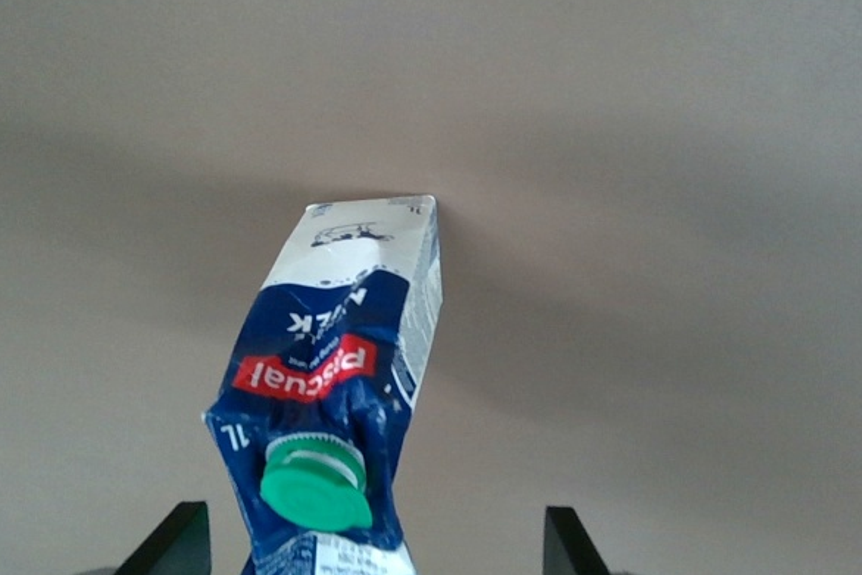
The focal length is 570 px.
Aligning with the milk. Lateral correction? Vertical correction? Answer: 14 millimeters left, 25 millimeters up
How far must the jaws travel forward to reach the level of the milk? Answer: about 8 millimeters
